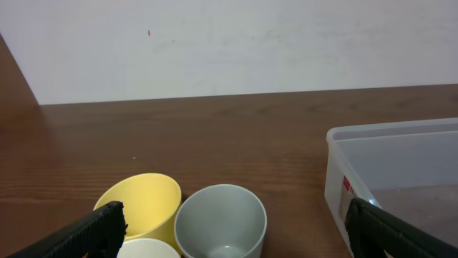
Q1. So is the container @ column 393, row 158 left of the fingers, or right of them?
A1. Right.

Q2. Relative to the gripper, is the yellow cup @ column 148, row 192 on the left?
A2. Yes.

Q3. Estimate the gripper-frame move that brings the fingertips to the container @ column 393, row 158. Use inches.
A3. 8.1 inches to the right / 3.5 inches down / 6.9 inches forward.

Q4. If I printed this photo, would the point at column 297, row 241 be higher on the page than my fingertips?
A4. No.

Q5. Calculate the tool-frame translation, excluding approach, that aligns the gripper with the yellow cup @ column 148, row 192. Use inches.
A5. 3.5 inches to the left / 4.0 inches down.

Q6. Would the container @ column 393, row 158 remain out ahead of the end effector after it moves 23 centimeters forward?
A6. No.

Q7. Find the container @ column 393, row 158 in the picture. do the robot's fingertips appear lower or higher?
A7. Lower.

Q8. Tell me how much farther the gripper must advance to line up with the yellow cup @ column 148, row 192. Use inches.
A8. Approximately 5.0 inches.

